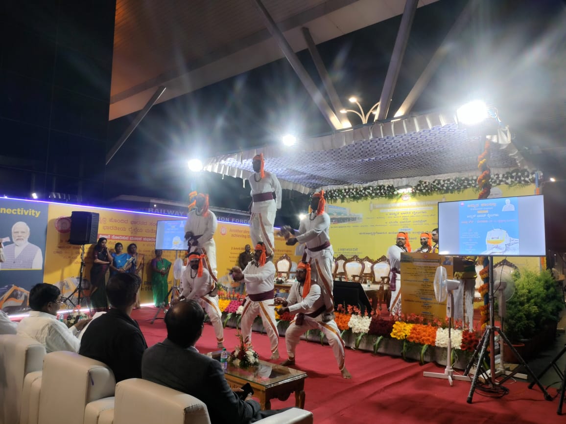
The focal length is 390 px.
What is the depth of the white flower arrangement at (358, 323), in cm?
571.9
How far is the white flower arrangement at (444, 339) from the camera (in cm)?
494.5
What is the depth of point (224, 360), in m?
3.387
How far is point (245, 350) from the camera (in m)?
3.400
